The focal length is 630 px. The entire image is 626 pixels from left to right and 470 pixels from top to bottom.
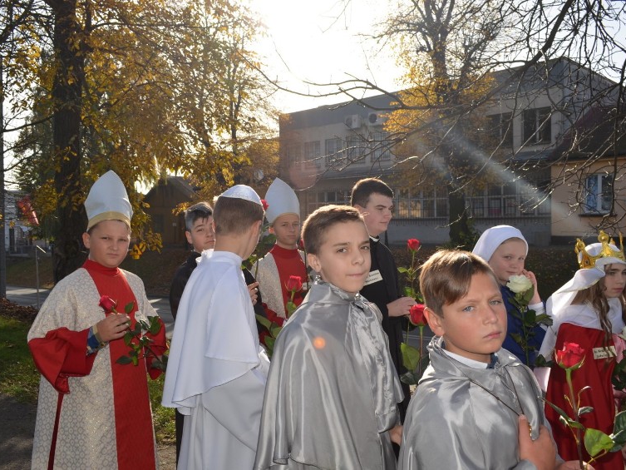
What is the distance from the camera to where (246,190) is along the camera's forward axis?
133 inches

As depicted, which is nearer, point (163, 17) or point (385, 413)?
point (385, 413)

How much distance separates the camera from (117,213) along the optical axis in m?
4.22

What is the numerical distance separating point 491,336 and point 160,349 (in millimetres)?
2388

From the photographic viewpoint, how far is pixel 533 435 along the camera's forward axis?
7.75ft

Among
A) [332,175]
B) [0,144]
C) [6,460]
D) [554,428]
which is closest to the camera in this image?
[554,428]

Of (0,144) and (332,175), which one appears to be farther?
(332,175)

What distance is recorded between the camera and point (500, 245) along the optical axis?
174 inches

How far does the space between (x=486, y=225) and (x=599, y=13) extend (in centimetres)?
2727

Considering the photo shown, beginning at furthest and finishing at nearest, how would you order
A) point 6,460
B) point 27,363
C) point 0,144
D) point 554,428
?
point 0,144 → point 27,363 → point 6,460 → point 554,428

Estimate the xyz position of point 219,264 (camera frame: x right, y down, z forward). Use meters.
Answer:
(-0.46, 0.15, 3.13)

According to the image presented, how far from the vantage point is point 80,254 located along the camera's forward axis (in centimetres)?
1146

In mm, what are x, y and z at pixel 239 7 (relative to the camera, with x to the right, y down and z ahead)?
(-1355, -4153, 11525)

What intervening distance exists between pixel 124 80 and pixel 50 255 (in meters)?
38.2

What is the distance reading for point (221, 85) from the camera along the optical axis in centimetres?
1127

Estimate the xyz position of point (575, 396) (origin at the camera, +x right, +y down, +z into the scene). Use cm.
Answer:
(182, 112, 443)

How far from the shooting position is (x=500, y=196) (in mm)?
31251

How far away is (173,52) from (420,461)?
402 inches

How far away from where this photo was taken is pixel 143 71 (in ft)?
36.9

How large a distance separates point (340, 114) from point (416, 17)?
33760 millimetres

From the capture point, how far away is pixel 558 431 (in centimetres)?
439

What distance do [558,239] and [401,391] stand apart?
26203 mm

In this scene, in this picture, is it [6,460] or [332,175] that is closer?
[6,460]
